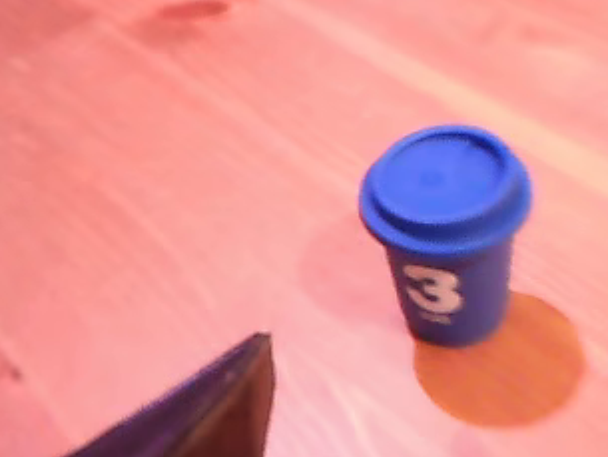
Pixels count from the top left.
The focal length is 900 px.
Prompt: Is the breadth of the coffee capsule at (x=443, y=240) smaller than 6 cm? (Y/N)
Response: Y

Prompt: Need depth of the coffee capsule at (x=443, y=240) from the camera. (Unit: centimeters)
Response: 17.7

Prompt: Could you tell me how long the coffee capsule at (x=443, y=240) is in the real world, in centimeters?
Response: 4.8

